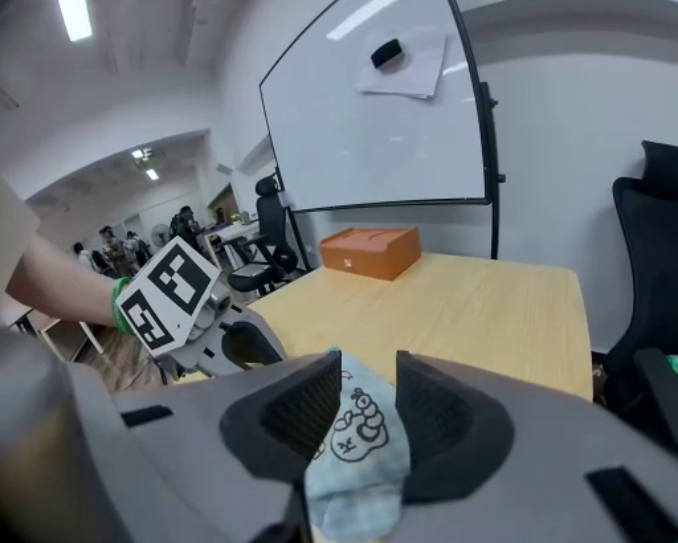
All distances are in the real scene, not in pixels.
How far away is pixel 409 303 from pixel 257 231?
6.137ft

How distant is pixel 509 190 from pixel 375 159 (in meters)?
0.539

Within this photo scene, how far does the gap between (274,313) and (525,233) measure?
91.9 cm

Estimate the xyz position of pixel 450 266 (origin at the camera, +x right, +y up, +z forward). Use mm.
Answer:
(245, 7, 396)

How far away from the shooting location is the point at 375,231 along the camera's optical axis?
0.554 metres

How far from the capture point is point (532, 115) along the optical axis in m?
0.367

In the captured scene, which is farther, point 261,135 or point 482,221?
point 261,135

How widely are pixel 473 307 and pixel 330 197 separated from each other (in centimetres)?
83.4

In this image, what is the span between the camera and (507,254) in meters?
0.677

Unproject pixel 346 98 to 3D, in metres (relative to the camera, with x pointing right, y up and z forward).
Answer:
(0.006, 0.647, 0.599)

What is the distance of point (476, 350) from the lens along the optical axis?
0.658 feet

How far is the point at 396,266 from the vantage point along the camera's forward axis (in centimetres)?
42.1

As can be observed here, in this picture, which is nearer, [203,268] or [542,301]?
[203,268]

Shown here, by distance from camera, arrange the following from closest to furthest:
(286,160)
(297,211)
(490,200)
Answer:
1. (490,200)
2. (286,160)
3. (297,211)

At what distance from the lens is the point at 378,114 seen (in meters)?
0.548

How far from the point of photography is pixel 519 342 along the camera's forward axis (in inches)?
7.07

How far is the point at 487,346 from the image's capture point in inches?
7.78

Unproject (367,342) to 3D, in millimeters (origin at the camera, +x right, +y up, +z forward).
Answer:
(39, -102, 278)

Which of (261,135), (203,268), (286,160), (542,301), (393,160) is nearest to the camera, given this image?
(203,268)

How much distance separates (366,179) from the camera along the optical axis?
0.729 m

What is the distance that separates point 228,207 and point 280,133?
3576mm

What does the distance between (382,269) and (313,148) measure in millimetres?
766

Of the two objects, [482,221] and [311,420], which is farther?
[482,221]
